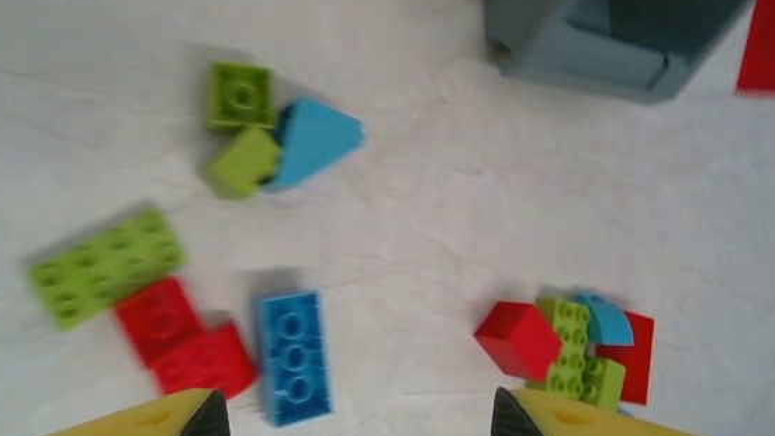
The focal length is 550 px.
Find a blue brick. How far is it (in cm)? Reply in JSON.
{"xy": [294, 356], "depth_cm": 28.1}
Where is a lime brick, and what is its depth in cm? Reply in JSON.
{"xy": [107, 266], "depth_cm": 25.2}
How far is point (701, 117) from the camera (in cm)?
49.9
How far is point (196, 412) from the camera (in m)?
0.078
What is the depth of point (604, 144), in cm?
43.3
